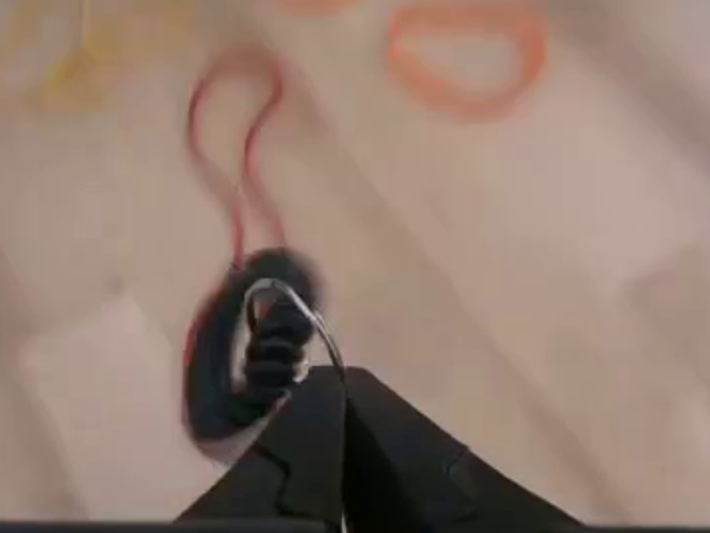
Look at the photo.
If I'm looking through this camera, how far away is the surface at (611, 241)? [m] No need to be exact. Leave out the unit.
0.24
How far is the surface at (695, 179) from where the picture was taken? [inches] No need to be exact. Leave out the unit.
10
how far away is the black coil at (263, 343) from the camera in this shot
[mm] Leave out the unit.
129
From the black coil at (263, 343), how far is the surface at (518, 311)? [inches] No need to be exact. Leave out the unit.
5
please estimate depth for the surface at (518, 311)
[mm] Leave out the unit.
220
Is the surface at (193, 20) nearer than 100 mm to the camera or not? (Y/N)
N
